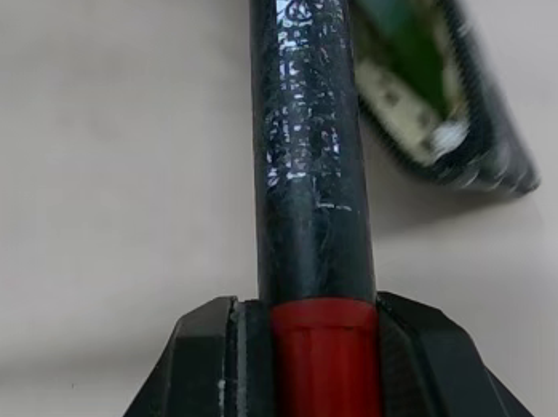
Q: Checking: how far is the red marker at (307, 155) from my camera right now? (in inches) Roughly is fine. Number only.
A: 4
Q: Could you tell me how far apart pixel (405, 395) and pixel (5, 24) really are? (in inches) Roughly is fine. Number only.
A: 7
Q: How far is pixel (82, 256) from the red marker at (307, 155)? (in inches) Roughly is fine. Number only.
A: 4
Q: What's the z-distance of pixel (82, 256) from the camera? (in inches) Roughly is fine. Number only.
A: 7
